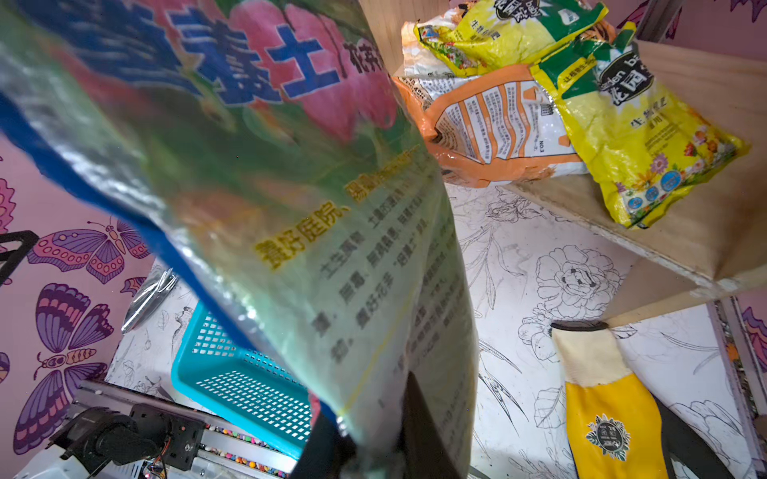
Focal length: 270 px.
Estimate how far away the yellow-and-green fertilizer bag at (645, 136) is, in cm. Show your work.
Physical size ~ 14.0 cm
Edges: (574, 41), (688, 192)
Size in pixels = sqrt((688 - 574)**2 + (192 - 41)**2) = 189 px
Distance from the camera = focal length * physical size / size in pixels = 270 * 14.0 / 189 = 20.0 cm
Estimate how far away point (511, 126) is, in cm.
21.5
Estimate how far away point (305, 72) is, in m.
0.088
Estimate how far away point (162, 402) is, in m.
0.560
